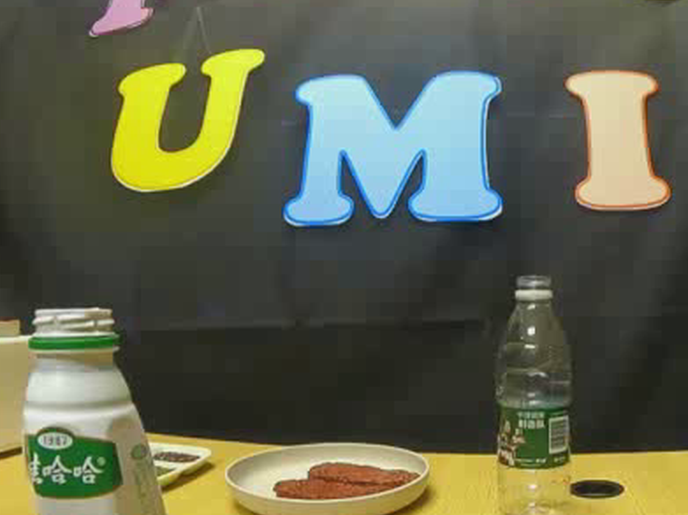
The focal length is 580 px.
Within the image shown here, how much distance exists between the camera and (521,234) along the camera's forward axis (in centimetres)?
87.2

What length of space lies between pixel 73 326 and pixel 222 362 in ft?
2.576

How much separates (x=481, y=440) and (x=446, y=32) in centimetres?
81.9

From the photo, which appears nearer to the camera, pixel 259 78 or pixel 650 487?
pixel 650 487

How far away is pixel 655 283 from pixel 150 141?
995 mm

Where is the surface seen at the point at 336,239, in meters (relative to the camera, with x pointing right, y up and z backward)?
(-0.013, 0.033, -0.942)

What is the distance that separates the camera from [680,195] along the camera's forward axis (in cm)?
81.4

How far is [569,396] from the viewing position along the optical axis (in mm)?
398

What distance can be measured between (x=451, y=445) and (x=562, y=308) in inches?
11.83

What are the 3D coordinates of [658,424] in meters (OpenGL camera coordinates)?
(0.480, -0.295, -0.760)

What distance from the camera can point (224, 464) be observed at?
616mm

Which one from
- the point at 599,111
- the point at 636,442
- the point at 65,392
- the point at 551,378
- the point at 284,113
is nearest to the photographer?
the point at 65,392

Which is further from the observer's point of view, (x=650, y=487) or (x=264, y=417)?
(x=264, y=417)

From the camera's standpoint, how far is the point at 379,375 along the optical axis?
0.882 m

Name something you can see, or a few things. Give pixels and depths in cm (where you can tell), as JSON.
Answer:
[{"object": "white bottle", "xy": [99, 496], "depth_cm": 18.3}, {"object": "white plate", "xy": [328, 484], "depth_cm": 49.4}, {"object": "clear plastic bottle", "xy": [534, 406]}, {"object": "small dark round disc", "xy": [597, 491], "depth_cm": 46.0}, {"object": "small dish", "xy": [178, 457], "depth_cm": 60.0}]

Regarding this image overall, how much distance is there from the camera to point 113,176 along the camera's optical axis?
113.6 cm

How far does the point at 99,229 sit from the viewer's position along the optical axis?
1.120 metres

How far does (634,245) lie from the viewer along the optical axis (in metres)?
0.824
